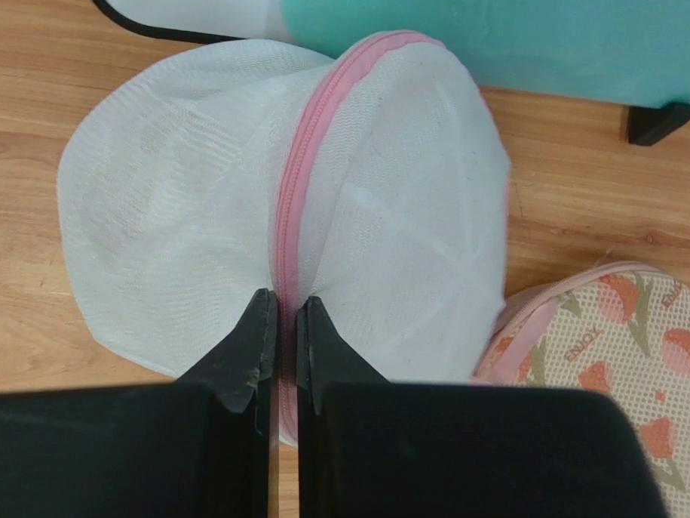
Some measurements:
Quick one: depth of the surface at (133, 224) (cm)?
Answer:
The camera is 18.1cm from the surface at (133, 224).
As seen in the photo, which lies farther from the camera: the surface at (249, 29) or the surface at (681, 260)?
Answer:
The surface at (681, 260), I'd say.
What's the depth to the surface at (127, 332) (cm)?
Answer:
About 19.4cm from the camera.
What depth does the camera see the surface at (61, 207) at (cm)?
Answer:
The depth is 18.4cm.
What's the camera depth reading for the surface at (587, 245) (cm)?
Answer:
Maybe 28.7cm.
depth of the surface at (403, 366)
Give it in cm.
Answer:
Roughly 18.2cm.
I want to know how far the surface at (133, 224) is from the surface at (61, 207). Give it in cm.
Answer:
My estimate is 3.3cm.
